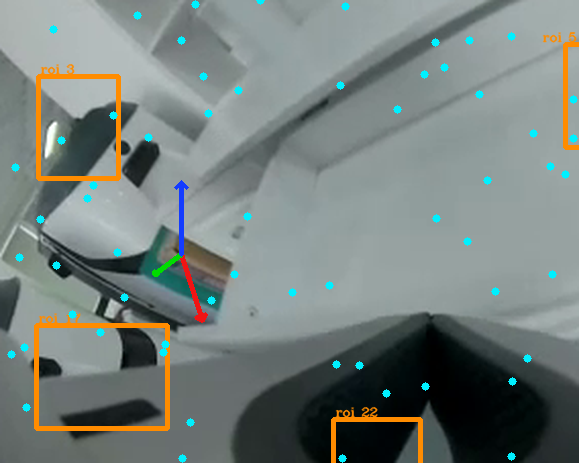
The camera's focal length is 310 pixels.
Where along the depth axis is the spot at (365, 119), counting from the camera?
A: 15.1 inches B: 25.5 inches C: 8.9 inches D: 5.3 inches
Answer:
A
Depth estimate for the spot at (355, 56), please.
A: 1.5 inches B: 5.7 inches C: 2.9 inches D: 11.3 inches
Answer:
D
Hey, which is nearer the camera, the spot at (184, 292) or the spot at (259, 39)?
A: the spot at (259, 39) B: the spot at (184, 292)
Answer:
A
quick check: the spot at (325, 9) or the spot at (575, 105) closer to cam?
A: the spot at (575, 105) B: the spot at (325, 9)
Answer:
A
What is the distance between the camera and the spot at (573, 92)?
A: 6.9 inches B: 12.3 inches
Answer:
A
